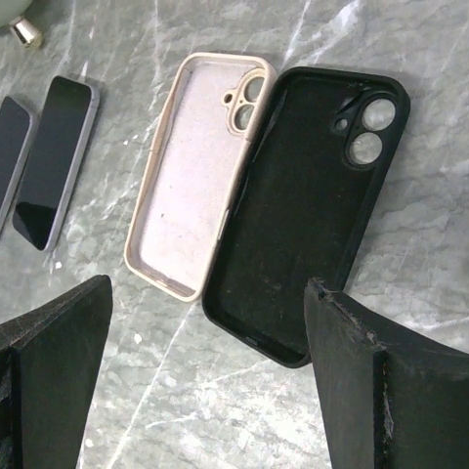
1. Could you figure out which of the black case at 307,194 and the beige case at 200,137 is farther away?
the beige case
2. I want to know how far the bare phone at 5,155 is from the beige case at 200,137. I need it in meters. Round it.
0.24 m
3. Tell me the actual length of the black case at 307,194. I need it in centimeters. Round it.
15 cm
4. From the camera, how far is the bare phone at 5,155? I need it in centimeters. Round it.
41 cm
